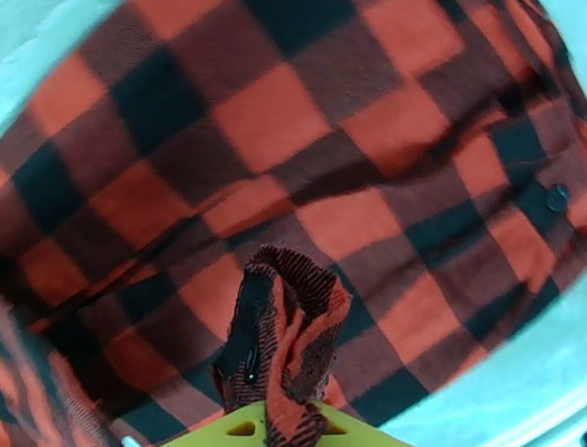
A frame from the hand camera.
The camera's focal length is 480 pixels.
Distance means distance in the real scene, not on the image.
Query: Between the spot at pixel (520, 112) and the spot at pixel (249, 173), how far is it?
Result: 12.5 centimeters
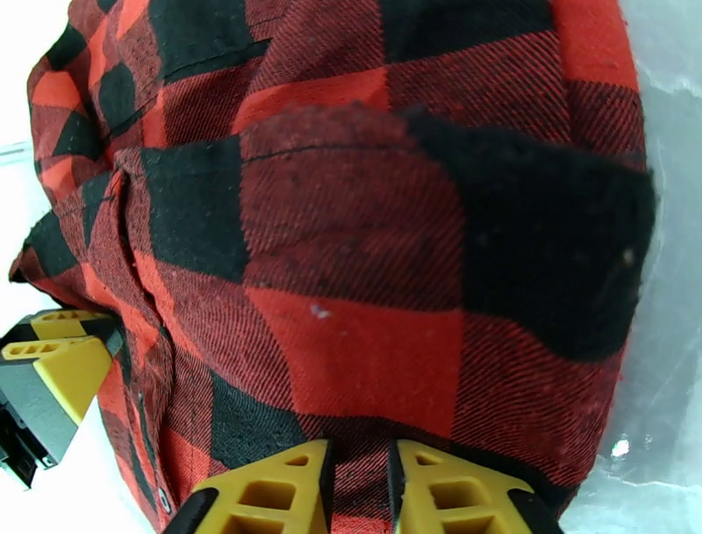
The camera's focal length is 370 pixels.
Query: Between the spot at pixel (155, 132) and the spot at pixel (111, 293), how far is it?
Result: 7.6 centimeters
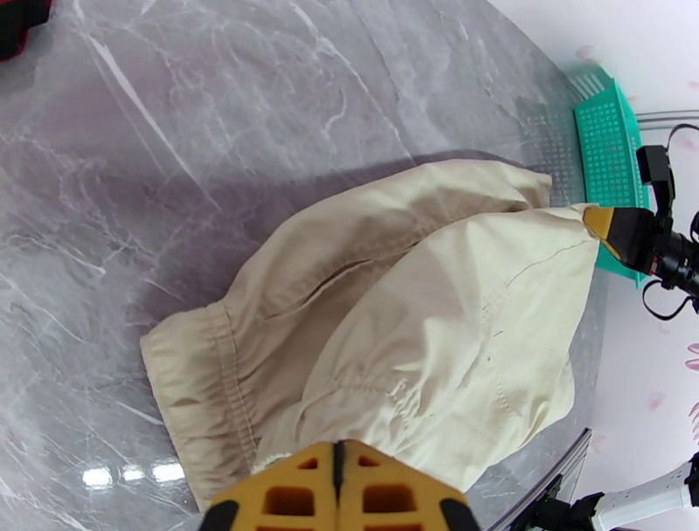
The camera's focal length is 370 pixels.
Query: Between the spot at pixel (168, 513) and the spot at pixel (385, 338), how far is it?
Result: 16.6 centimeters
